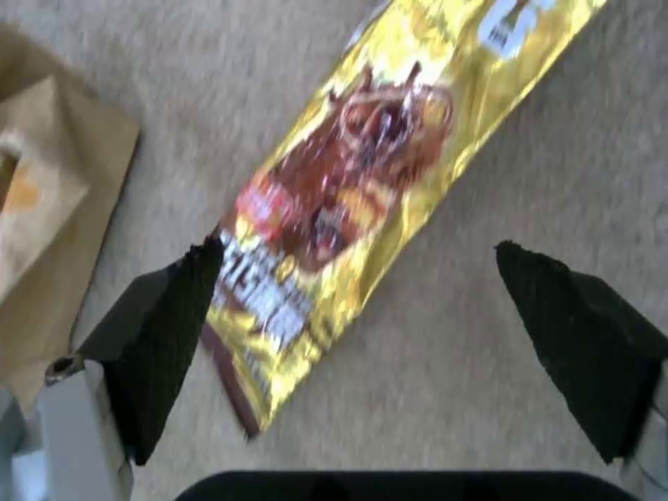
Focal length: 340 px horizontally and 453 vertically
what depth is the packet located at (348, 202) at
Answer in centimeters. about 16.3 cm
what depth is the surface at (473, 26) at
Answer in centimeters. about 14.4 cm
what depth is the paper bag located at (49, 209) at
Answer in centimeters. about 16.2 cm
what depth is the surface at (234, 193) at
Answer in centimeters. about 18.9 cm
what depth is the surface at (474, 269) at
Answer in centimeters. about 16.2 cm
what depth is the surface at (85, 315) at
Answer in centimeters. about 21.6 cm
